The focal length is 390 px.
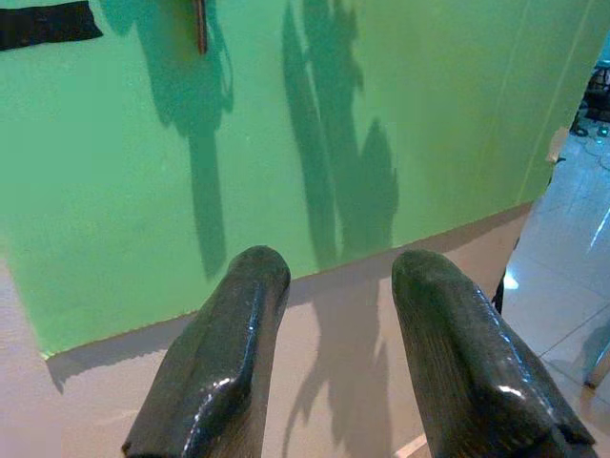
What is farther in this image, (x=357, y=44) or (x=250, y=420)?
(x=357, y=44)

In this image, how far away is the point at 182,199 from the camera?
0.239 m

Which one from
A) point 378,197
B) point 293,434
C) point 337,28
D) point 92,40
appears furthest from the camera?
point 293,434

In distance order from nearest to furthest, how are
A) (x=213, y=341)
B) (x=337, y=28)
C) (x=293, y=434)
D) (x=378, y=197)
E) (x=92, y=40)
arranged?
(x=213, y=341) < (x=92, y=40) < (x=337, y=28) < (x=378, y=197) < (x=293, y=434)

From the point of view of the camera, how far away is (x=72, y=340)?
0.793ft

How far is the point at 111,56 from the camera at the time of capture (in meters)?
0.187

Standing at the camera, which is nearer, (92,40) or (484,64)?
(92,40)

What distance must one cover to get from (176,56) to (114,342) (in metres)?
0.189

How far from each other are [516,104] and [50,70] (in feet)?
1.359

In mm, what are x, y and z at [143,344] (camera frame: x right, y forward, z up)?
(-120, 279, -82)

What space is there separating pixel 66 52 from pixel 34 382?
20.2cm

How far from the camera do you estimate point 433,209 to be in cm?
40.5

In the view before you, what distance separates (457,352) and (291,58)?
21.9 cm

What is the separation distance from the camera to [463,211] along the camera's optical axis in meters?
0.446

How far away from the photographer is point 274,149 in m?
0.261

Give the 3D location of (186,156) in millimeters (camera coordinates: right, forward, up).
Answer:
(-73, 229, 43)

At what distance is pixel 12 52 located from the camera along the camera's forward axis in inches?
6.60

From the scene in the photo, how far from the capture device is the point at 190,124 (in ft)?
0.727

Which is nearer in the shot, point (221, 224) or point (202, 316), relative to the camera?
point (202, 316)

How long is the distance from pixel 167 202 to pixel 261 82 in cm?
9.2

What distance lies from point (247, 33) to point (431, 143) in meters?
0.203

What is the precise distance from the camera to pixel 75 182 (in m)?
0.202

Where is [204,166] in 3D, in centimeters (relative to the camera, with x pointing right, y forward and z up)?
(-6.5, 23.7, 3.9)
